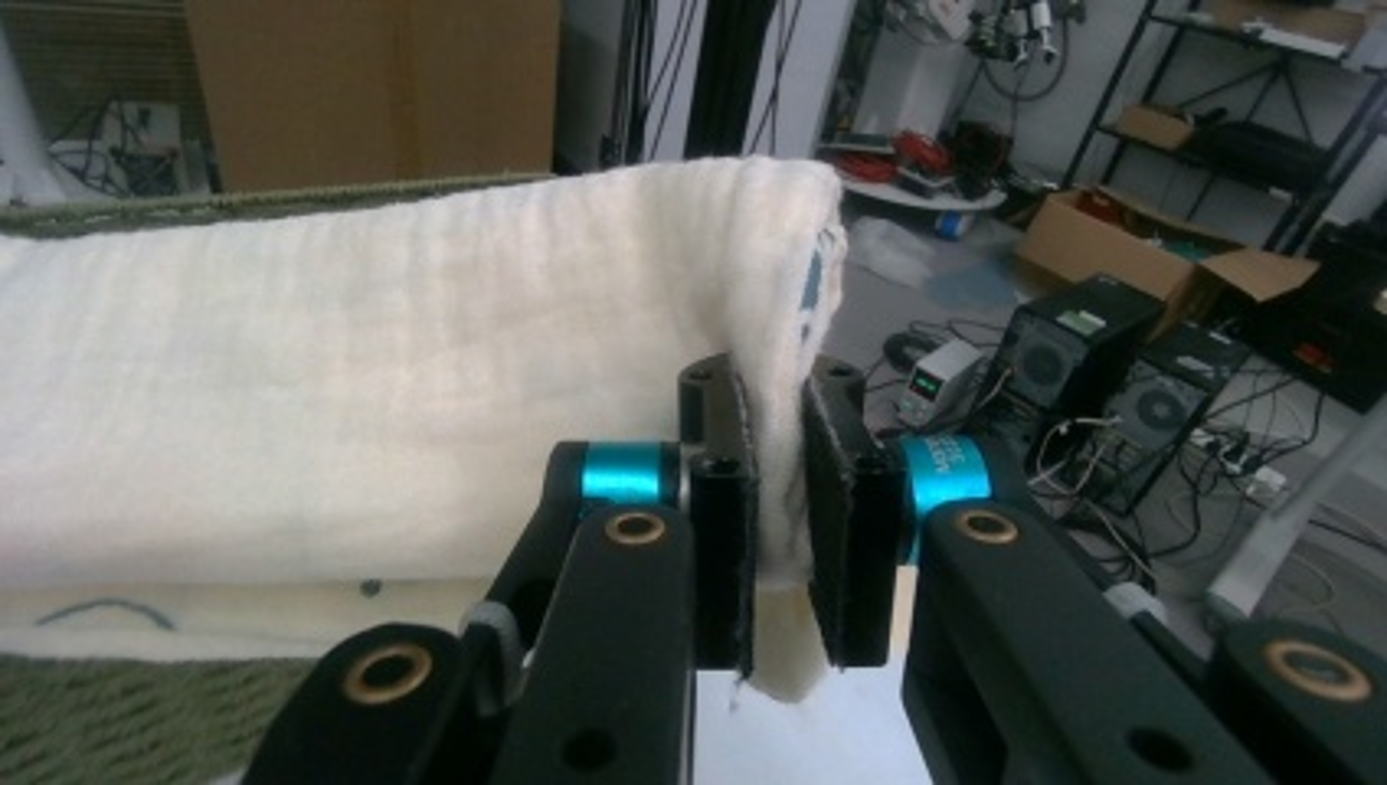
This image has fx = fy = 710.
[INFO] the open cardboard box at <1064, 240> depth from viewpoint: 233.0 cm
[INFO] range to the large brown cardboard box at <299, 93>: 146.1 cm
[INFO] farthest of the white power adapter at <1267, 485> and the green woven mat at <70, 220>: The white power adapter
